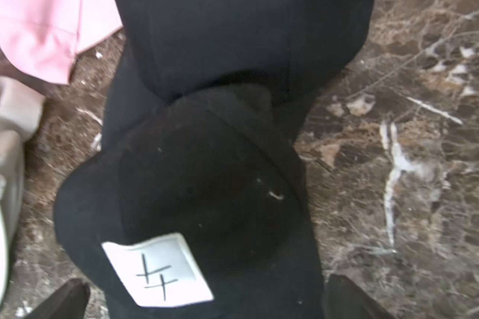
**How far in front of the end effector tip, along its axis, is the black baseball cap near column 249, row 5 (centimeters)?**
8.0

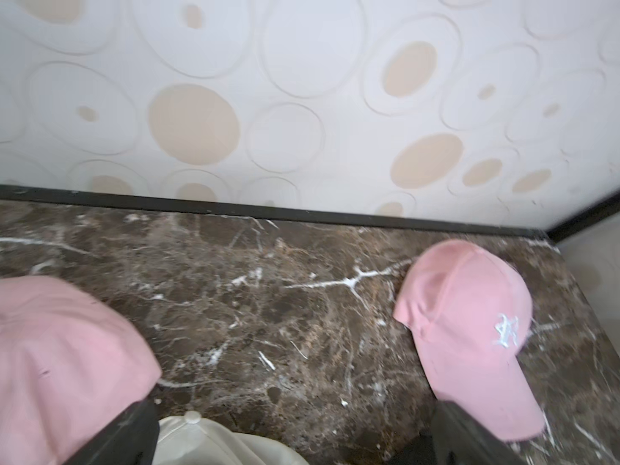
**How far in front of the end effector tip, along its axis, is the pink cap near column 463, row 307 (centimeters)?**
23.2

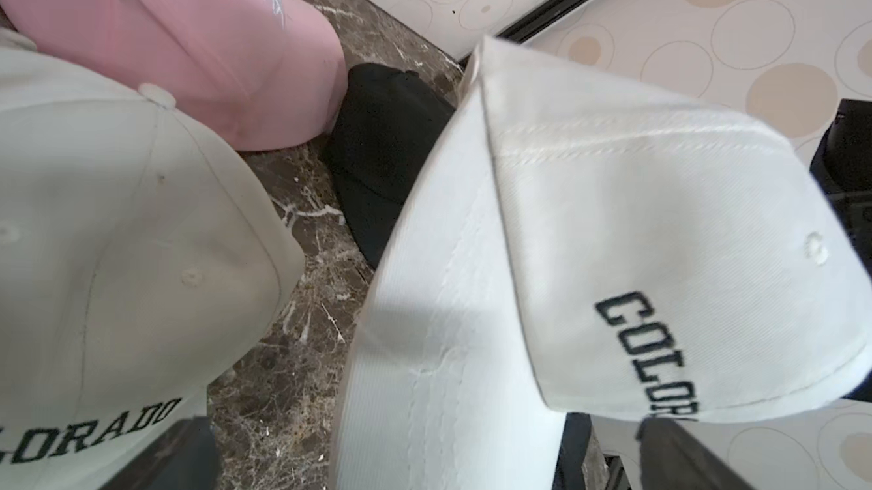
**How far in front of the end effector tip, along its axis, is the cream-white cap lettered COLORADO near column 621, row 268 (centimeters)?**
4.0

